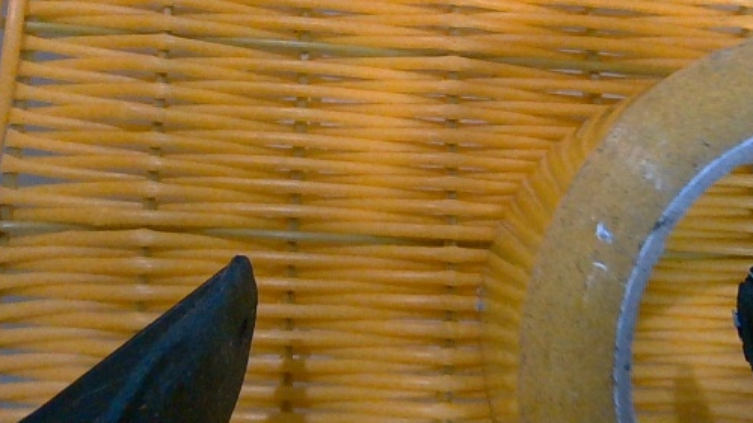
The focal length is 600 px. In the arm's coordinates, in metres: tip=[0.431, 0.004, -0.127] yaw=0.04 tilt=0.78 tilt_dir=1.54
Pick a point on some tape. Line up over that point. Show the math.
Tape: at (589, 286)
Going straight down, the gripper lands at: (489, 282)
Error right in the picture ≈ 0.011 m
Error up in the picture ≈ -0.001 m
Picture right, in the arm's axes = (cos(yaw), sin(yaw)) = (cos(0.04), sin(0.04)) = (0.999, 0.040)
Picture up, in the arm's axes = (-sin(yaw), cos(yaw)) = (-0.040, 0.999)
Move = error right · picture right + error up · picture up = 0.011 · (0.999, 0.040) + (-0.001) · (-0.040, 0.999) = (0.011, -0.001) m
Target = tip + move = (0.431, 0.004) + (0.011, -0.001) = (0.442, 0.003) m
Length of the move = √(0.011² + (-0.001)²) = 0.011 m
Lined up before moving (within 0.02 m)? 0.011 < 0.02, so yes
